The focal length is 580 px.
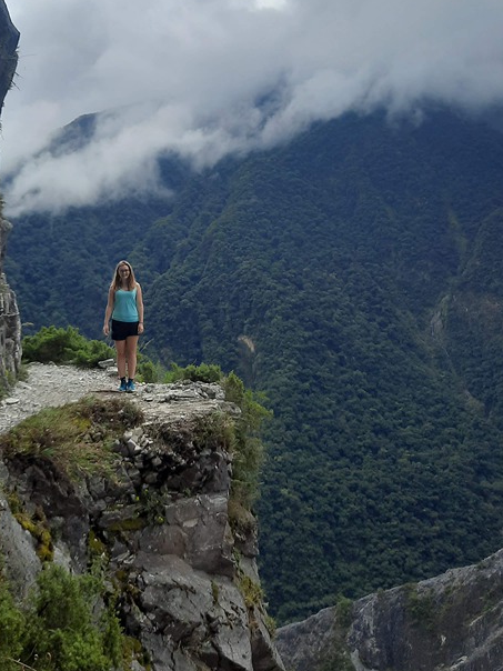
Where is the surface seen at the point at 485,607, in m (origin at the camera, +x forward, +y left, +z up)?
(69.89, -24.65, -28.50)

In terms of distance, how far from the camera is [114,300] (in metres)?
10.8

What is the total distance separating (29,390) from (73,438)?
7745 mm

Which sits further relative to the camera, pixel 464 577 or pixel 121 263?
pixel 464 577

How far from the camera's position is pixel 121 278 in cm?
1061

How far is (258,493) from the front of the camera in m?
12.4

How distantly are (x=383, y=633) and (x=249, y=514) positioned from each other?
71.0 m

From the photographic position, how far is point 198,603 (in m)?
8.94

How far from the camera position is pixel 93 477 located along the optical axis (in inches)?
325

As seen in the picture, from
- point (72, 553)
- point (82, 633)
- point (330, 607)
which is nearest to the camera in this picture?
point (82, 633)

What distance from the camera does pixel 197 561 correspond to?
9392mm

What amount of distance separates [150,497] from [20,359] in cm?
1588

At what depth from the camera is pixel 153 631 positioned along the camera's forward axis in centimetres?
820

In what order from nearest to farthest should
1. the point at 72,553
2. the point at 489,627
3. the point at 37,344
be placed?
the point at 72,553 → the point at 37,344 → the point at 489,627

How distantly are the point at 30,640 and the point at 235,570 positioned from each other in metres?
5.48

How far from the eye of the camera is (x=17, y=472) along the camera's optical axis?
7510 mm

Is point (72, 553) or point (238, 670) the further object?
point (238, 670)

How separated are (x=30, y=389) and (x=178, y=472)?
7860 mm

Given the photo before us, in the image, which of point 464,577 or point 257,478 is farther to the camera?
point 464,577

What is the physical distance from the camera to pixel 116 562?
8259 millimetres

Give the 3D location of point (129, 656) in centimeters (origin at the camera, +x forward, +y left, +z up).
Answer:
(756, 153, -385)

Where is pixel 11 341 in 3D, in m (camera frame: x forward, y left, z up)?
(21.04, 8.97, -0.21)

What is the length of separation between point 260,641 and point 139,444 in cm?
412
